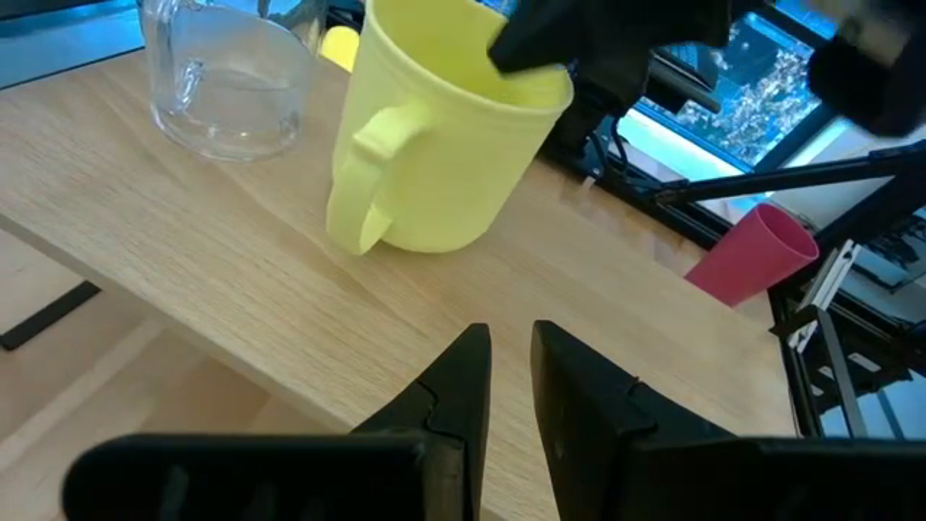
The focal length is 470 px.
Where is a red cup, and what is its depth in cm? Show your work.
Pixel: (767, 246)
Endpoints: (726, 234), (775, 283)
Size in the image = √((775 - 726)² + (283 - 234)²) = 69 px
True size ≈ 6.9 cm
Distance = focal length · true size / size in the image = 470 · 6.9 / 69 = 47.0 cm
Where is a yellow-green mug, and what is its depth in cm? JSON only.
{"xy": [444, 123], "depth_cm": 16.0}
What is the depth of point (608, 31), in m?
0.17
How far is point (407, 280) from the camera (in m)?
0.21
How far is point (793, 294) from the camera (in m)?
0.65
